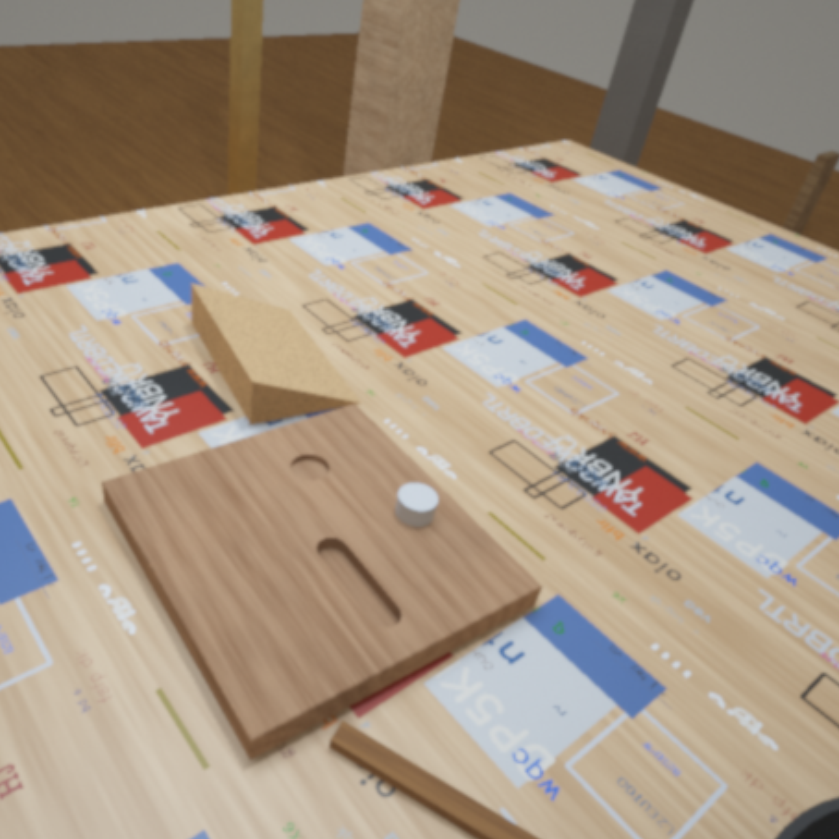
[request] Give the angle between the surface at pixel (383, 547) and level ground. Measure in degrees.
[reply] 0 degrees.
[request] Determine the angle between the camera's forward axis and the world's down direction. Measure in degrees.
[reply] 54 degrees.
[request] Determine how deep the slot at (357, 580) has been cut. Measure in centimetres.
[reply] 0.7 cm.
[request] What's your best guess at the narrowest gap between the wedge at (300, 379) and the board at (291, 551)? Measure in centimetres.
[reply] 1.3 cm.
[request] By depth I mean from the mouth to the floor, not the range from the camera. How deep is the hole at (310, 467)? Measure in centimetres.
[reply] 0.4 cm.
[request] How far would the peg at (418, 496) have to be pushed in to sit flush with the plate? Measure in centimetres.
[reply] 0.9 cm.
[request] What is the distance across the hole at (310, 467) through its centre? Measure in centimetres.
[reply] 1.8 cm.
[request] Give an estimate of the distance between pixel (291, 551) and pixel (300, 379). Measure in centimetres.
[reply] 11.9 cm.
